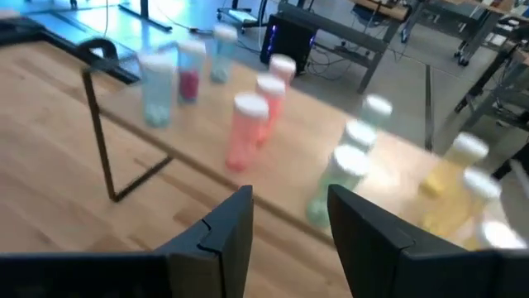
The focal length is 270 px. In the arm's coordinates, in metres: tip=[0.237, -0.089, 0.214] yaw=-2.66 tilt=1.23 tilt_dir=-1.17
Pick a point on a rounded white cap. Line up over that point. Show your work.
Rounded white cap: at (351, 158)
Where the gripper would land: below the image
Error right in the image ~ 0.061 m
Error up in the image ~ 0.078 m
Image right, in the arm's axes = (cos(yaw), sin(yaw)) = (cos(-2.66), sin(-2.66)) = (-0.886, -0.463)
Image up, in the arm's axes = (-sin(yaw), cos(yaw)) = (0.463, -0.886)
Move = error right * image right + error up * image up = 0.061 * (-0.886, -0.463) + 0.078 * (0.463, -0.886) = (-0.018, -0.097) m
Target = tip + move = (0.237, -0.089) + (-0.018, -0.097) = (0.219, -0.186) m
Length of the move = sqrt((-0.018)**2 + (-0.097)**2) = 0.099 m
Lined up before moving (within 0.02 m)? 0.099 >= 0.02, so no
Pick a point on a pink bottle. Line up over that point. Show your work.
Pink bottle: at (250, 111)
Where the gripper would land: below the image
Error right in the image ~ -0.019 m
Error up in the image ~ 0.093 m
Image right, in the arm's axes = (cos(yaw), sin(yaw)) = (cos(-2.66), sin(-2.66)) = (-0.886, -0.463)
Image up, in the arm's axes = (-sin(yaw), cos(yaw)) = (0.463, -0.886)
Move = error right * image right + error up * image up = -0.019 * (-0.886, -0.463) + 0.093 * (0.463, -0.886) = (0.060, -0.074) m
Target = tip + move = (0.237, -0.089) + (0.060, -0.074) = (0.297, -0.163) m
Length of the move = sqrt(0.060**2 + (-0.074)**2) = 0.095 m
Lined up before moving (within 0.02 m)? 0.095 >= 0.02, so no
